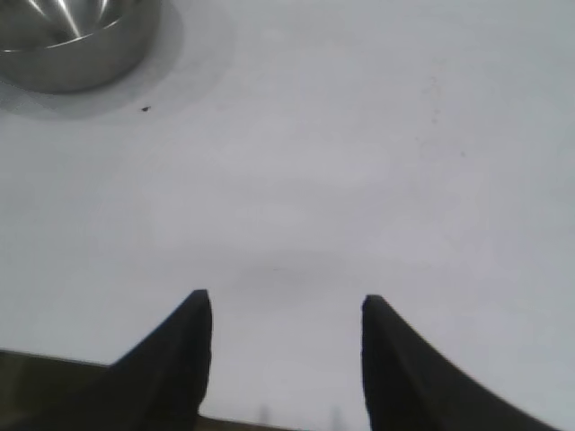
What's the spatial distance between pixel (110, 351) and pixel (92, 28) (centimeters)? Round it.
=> 36 cm
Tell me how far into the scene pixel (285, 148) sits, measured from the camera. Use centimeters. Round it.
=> 41 cm
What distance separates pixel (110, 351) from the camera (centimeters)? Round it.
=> 32 cm
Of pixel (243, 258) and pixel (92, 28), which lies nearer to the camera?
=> pixel (243, 258)
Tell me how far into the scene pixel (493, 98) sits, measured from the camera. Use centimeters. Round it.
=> 43 cm
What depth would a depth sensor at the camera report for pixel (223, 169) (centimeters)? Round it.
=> 40 cm
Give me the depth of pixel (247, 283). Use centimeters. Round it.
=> 34 cm
